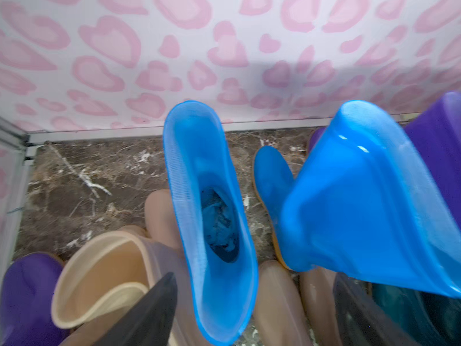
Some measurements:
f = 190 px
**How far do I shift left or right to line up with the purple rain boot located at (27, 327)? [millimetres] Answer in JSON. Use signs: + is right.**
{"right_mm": -308}

